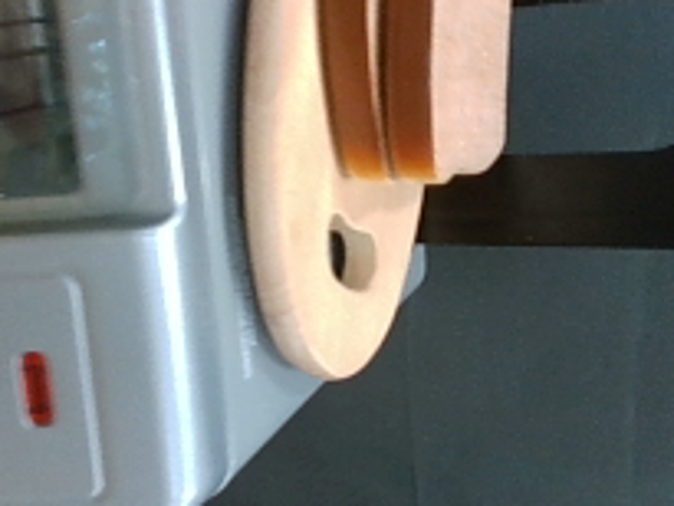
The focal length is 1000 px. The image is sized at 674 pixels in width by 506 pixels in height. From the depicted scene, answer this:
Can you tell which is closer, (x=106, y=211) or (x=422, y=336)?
(x=106, y=211)

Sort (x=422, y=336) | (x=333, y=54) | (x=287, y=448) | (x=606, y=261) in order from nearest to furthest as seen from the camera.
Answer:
(x=333, y=54), (x=606, y=261), (x=422, y=336), (x=287, y=448)

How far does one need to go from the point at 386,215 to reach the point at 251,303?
0.065m

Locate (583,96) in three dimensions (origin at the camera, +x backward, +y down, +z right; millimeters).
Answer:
(-524, -80, 126)

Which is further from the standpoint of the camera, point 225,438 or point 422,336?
point 422,336

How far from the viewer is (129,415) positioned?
243 millimetres

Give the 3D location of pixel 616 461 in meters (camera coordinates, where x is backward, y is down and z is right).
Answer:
(-0.554, 0.112, 0.150)

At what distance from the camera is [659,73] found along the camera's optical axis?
19.94 inches

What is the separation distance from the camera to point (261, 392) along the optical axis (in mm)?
276

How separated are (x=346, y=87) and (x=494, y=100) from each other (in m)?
0.077

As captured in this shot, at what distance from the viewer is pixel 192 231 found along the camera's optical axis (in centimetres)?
24.1

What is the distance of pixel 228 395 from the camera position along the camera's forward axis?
0.259 metres

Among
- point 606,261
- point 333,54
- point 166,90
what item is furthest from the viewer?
point 606,261

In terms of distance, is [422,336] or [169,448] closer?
[169,448]

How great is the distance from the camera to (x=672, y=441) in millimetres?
539

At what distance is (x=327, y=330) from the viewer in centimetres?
27.4

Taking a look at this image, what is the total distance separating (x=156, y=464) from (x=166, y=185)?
0.225ft

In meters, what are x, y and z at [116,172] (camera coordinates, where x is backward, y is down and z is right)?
(-0.236, -0.019, -0.052)

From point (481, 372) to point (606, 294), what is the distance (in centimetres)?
8.4

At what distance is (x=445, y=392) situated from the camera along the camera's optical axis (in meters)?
0.583

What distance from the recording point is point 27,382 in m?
0.243

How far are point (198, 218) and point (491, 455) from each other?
38.2cm

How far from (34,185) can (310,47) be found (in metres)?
0.077
